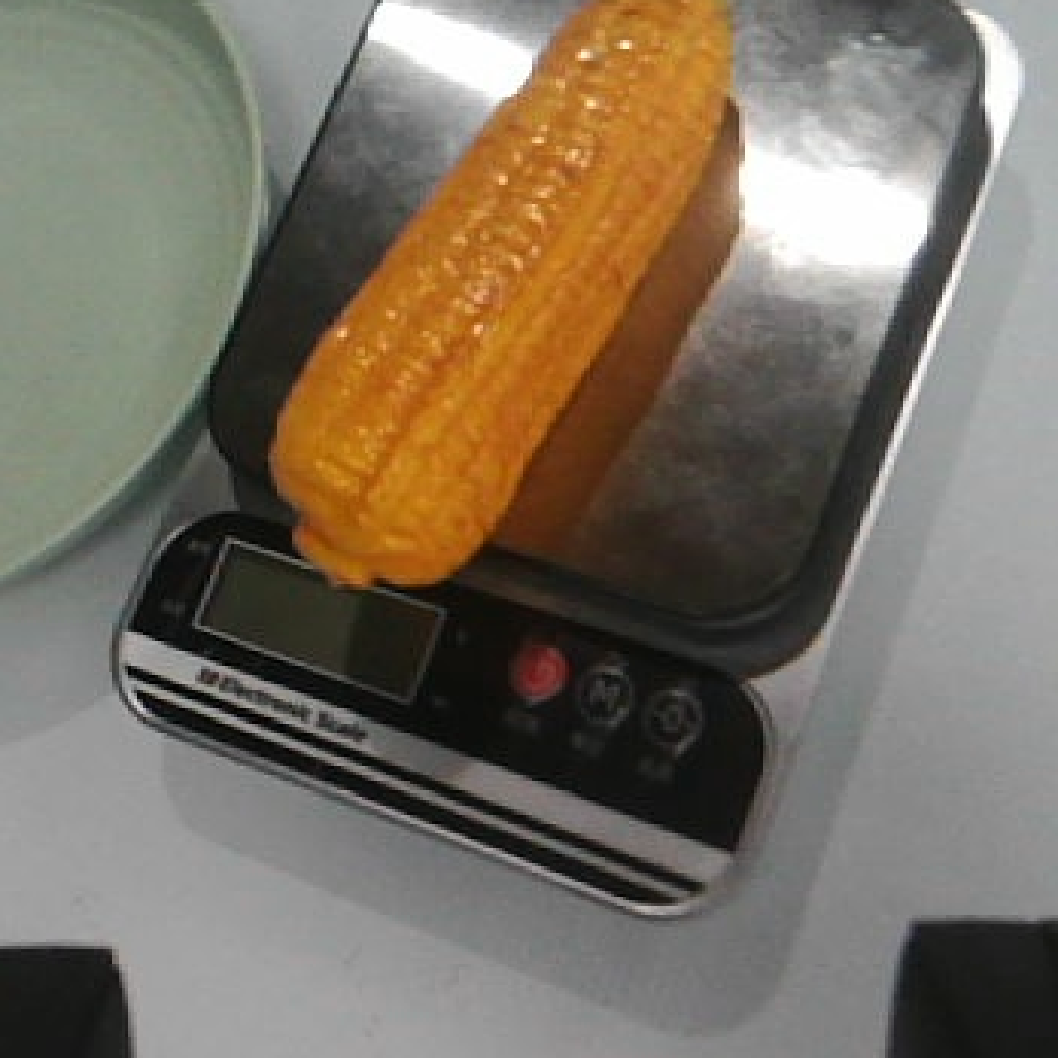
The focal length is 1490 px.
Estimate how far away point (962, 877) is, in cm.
29.5
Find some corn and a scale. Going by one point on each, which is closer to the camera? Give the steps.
Corn: pixel (418, 411), depth ≈ 26.9 cm
Scale: pixel (582, 709), depth ≈ 29.9 cm
Depths: 26.9 < 29.9
Closer: corn
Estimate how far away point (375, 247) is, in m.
0.328
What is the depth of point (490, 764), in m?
0.302
